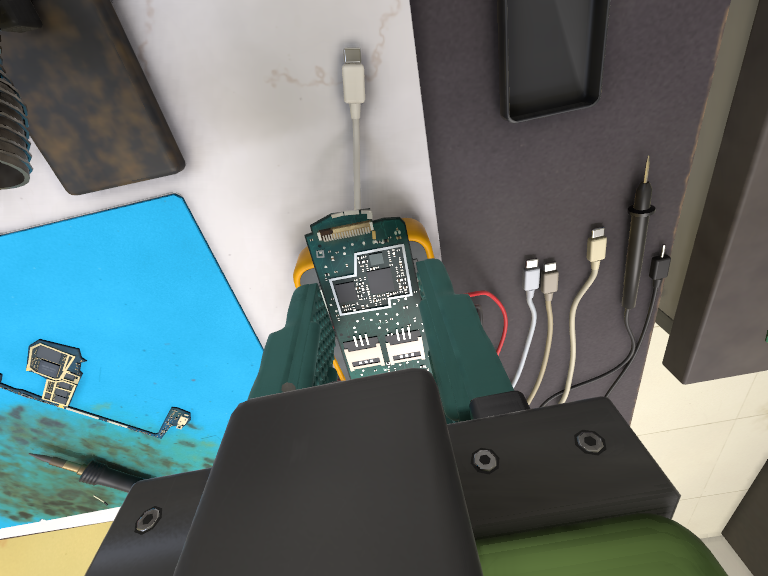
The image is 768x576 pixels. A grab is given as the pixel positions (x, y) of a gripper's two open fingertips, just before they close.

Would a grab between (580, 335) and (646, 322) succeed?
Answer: No

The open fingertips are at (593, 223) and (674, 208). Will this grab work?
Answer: Yes

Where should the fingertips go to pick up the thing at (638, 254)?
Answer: [[596, 272], [663, 241]]

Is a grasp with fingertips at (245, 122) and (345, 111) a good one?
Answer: No

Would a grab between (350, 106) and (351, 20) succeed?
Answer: No

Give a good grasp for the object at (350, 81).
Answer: [[307, 147], [402, 140]]

